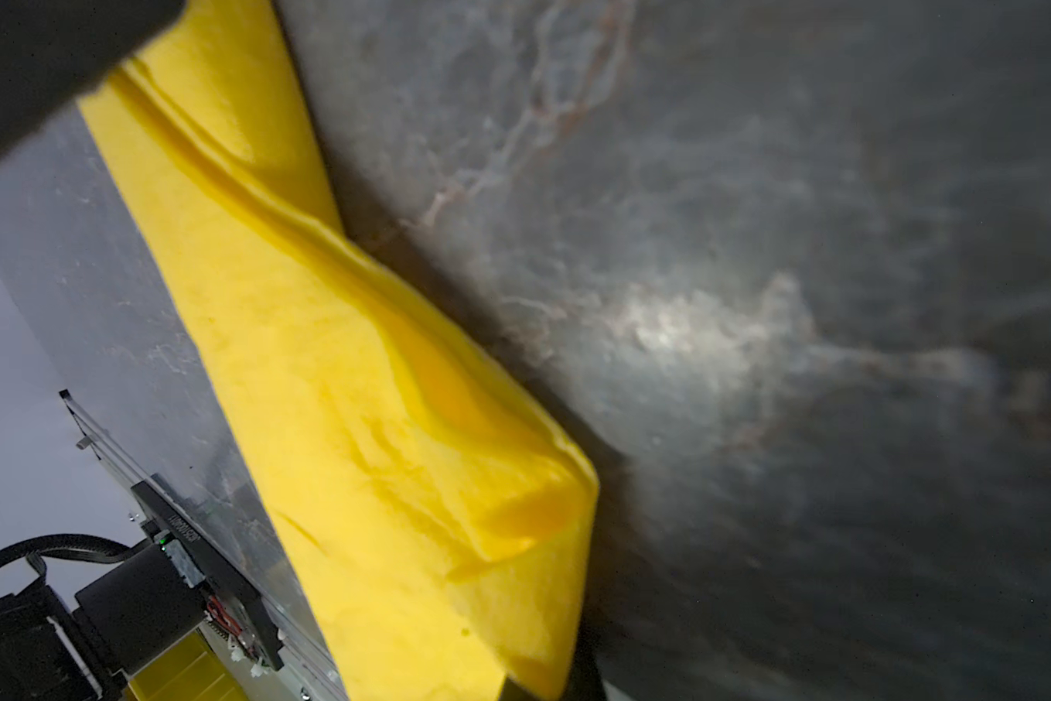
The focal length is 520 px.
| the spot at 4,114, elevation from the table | 34 millimeters. |
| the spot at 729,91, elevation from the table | 0 millimeters. |
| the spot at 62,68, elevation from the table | 29 millimeters. |
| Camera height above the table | 46 millimeters. |
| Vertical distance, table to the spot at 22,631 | 86 millimeters. |
